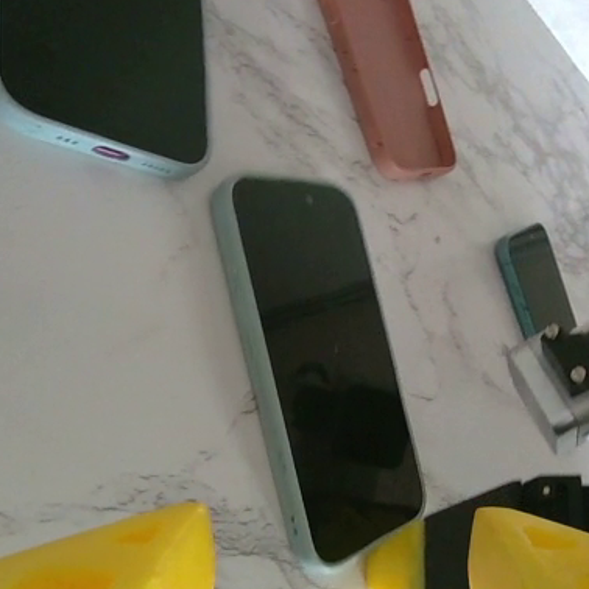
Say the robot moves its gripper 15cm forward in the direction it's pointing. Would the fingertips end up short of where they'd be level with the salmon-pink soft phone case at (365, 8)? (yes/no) Yes.
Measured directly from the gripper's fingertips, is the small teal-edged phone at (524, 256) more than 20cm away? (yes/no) Yes.
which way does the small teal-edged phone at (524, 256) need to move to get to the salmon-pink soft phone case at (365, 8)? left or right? Left.
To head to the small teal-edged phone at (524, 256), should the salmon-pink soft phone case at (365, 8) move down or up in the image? Down.
